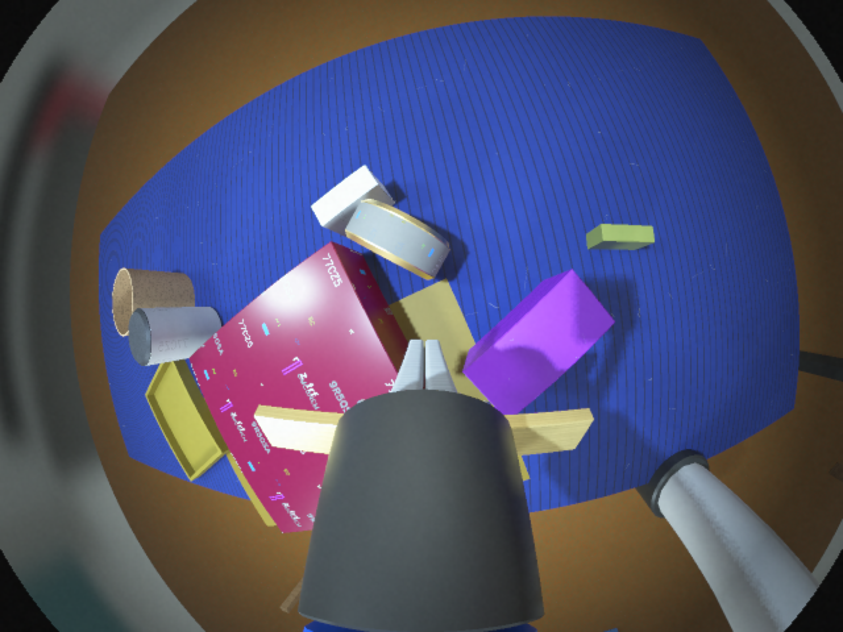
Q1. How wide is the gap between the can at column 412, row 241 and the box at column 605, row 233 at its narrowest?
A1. 5.1 inches

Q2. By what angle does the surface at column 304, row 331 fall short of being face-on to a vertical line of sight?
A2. 0 deg

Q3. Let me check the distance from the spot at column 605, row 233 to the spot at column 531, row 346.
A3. 4.9 inches

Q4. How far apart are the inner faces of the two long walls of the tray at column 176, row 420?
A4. 5.7 inches

